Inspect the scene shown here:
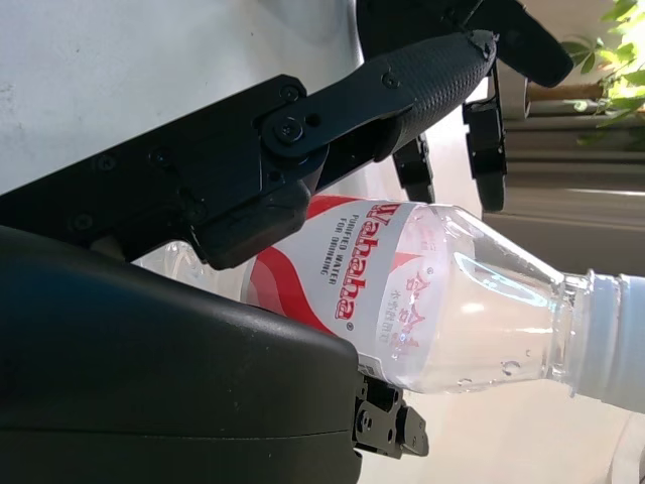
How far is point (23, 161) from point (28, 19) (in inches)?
1.77

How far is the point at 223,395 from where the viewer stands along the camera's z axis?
0.06m

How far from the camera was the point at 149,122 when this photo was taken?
0.16 m

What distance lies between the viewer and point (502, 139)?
0.27 metres

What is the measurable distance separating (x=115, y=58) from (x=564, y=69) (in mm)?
205

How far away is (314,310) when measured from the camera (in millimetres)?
117

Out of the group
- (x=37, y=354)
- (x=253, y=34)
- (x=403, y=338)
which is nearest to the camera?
(x=37, y=354)

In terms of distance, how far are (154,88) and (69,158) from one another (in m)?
0.05

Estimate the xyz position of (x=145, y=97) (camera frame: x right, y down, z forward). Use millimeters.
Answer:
(-75, -59, 159)

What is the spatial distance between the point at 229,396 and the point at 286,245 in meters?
0.07

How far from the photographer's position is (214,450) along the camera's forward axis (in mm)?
62

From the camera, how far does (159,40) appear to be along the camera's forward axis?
0.16 m

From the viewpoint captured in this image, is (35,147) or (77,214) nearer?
(77,214)

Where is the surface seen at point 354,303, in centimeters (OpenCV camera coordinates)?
(0.7, 1.7, 11.1)

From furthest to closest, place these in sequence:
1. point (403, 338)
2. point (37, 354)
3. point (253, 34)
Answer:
point (253, 34)
point (403, 338)
point (37, 354)

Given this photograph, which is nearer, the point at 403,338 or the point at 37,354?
the point at 37,354

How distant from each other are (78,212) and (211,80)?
14.1cm

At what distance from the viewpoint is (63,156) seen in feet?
0.45

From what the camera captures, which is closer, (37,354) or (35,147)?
(37,354)

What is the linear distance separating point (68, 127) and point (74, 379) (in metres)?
0.12

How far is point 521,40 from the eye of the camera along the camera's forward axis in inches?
7.75

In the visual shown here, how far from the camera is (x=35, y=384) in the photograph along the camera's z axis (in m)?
0.05

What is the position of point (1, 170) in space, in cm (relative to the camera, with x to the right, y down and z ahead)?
(-10.3, -2.2, 12.2)
